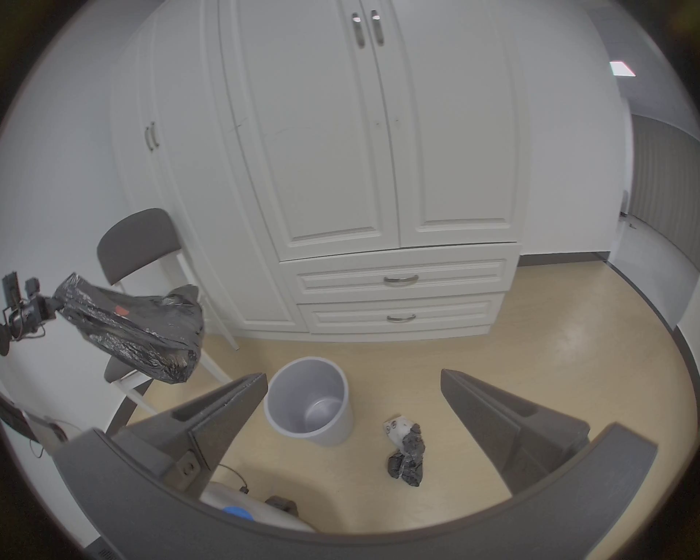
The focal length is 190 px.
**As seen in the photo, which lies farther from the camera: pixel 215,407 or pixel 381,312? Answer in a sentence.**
I think pixel 381,312.

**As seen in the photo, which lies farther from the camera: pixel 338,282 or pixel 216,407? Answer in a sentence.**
I think pixel 338,282.

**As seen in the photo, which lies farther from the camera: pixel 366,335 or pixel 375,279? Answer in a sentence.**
I think pixel 366,335.

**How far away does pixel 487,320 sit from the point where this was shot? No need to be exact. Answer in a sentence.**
I'd say 66 cm.

